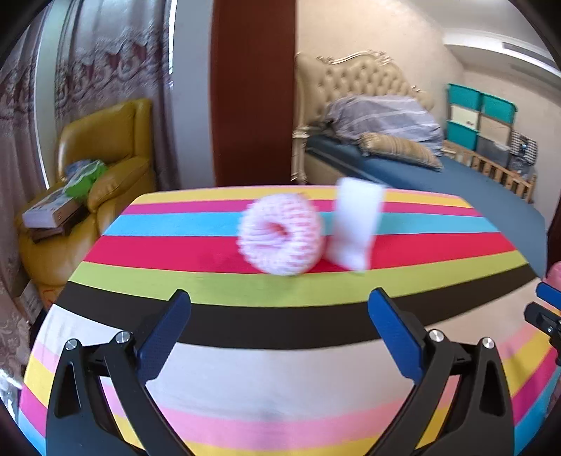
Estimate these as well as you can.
Point to the striped tablecloth.
(245, 378)
